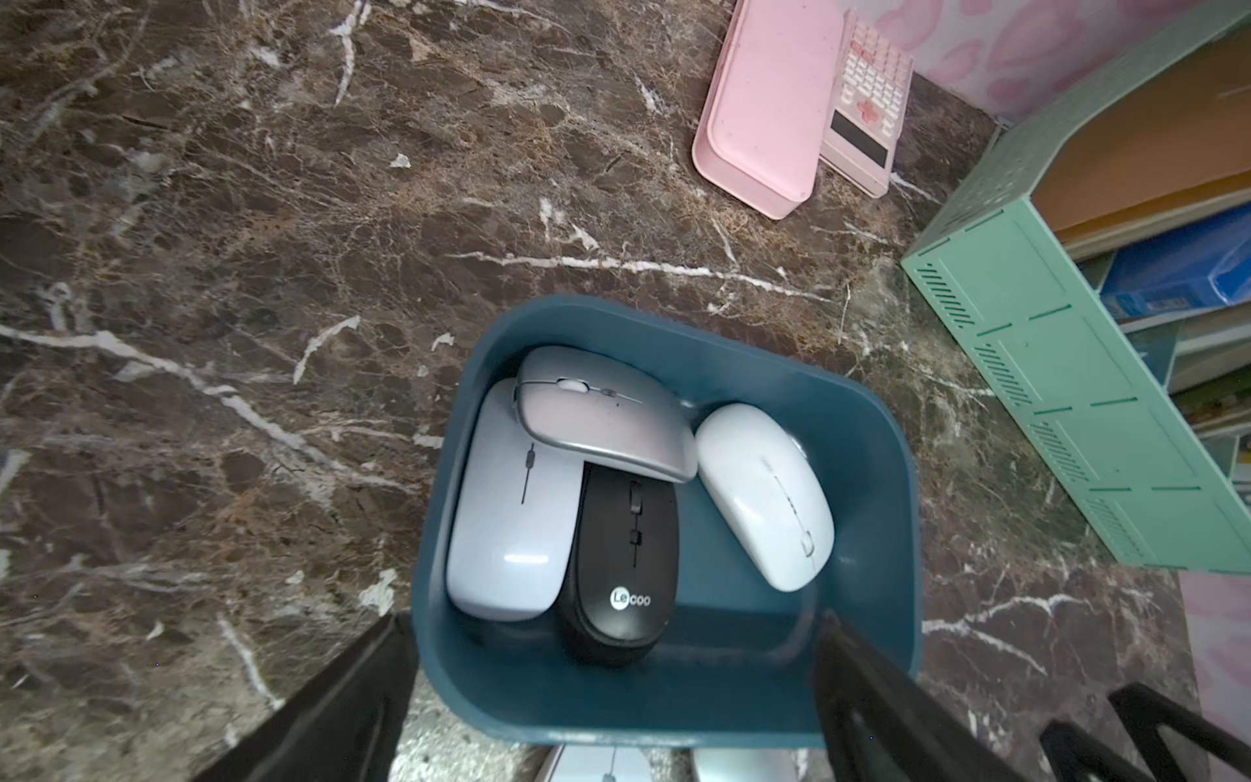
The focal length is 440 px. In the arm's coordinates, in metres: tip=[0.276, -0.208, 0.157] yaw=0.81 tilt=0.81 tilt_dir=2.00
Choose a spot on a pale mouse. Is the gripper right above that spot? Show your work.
Pale mouse: at (507, 514)
Going straight down, the gripper lands at: (520, 576)
Error right in the image ≈ -0.008 m
Error up in the image ≈ 0.026 m
Image right, in the arm's axes = (cos(yaw), sin(yaw)) = (cos(0.81), sin(0.81)) = (0.689, 0.724)
Image up, in the arm's axes = (-sin(yaw), cos(yaw)) = (-0.724, 0.689)
Move = error right · image right + error up · image up = -0.008 · (0.689, 0.724) + 0.026 · (-0.724, 0.689) = (-0.024, 0.012) m
Goal = tip + move = (0.276, -0.208) + (-0.024, 0.012) = (0.252, -0.196) m
Length of the move = √((-0.024)² + 0.012²) = 0.027 m
Lined up (within 0.02 m)? 0.027 ≥ 0.02, so no
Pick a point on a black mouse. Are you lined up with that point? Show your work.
Black mouse: at (621, 562)
Going straight down, the gripper lands at: (520, 576)
Error right in the image ≈ 0.047 m
Error up in the image ≈ 0.004 m
Image right, in the arm's axes = (cos(yaw), sin(yaw)) = (cos(0.81), sin(0.81)) = (0.689, 0.724)
Image up, in the arm's axes = (-sin(yaw), cos(yaw)) = (-0.724, 0.689)
Move = error right · image right + error up · image up = 0.047 · (0.689, 0.724) + 0.004 · (-0.724, 0.689) = (0.029, 0.037) m
Goal = tip + move = (0.276, -0.208) + (0.029, 0.037) = (0.305, -0.171) m
Length of the move = √(0.029² + 0.037²) = 0.047 m
Lined up (within 0.02 m)? 0.047 ≥ 0.02, so no
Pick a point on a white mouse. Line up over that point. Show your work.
White mouse: at (765, 494)
Going straight down, the gripper lands at: (520, 576)
Error right in the image ≈ 0.132 m
Error up in the image ≈ 0.035 m
Image right, in the arm's axes = (cos(yaw), sin(yaw)) = (cos(0.81), sin(0.81)) = (0.689, 0.724)
Image up, in the arm's axes = (-sin(yaw), cos(yaw)) = (-0.724, 0.689)
Move = error right · image right + error up · image up = 0.132 · (0.689, 0.724) + 0.035 · (-0.724, 0.689) = (0.066, 0.120) m
Goal = tip + move = (0.276, -0.208) + (0.066, 0.120) = (0.342, -0.088) m
Length of the move = √(0.066² + 0.120²) = 0.137 m
Lined up to begin with (within 0.02 m)? 0.137 ≥ 0.02, so no
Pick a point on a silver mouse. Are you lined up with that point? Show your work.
Silver mouse: at (602, 419)
Going straight down, the gripper lands at: (520, 576)
Error right in the image ≈ 0.032 m
Error up in the image ≈ 0.066 m
Image right, in the arm's axes = (cos(yaw), sin(yaw)) = (cos(0.81), sin(0.81)) = (0.689, 0.724)
Image up, in the arm's axes = (-sin(yaw), cos(yaw)) = (-0.724, 0.689)
Move = error right · image right + error up · image up = 0.032 · (0.689, 0.724) + 0.066 · (-0.724, 0.689) = (-0.026, 0.069) m
Goal = tip + move = (0.276, -0.208) + (-0.026, 0.069) = (0.250, -0.139) m
Length of the move = √((-0.026)² + 0.069²) = 0.074 m
Lined up (within 0.02 m)? 0.074 ≥ 0.02, so no
